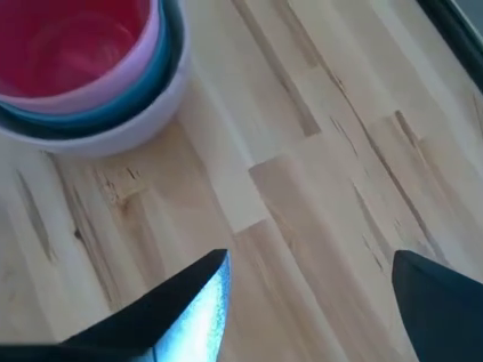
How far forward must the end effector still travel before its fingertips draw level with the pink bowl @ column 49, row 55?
about 25.4 cm
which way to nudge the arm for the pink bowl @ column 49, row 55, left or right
left
